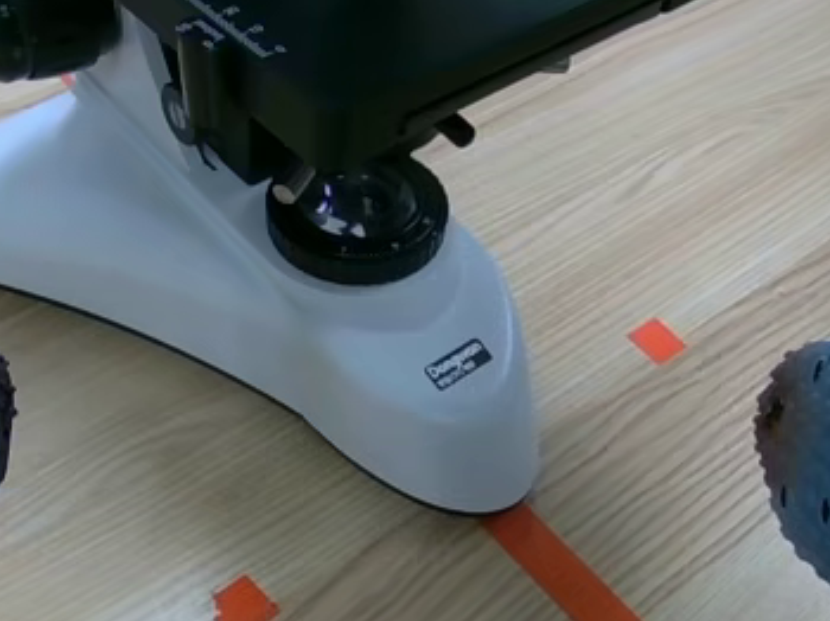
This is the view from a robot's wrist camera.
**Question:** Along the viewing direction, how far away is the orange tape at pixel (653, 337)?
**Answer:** Around 40.8cm.

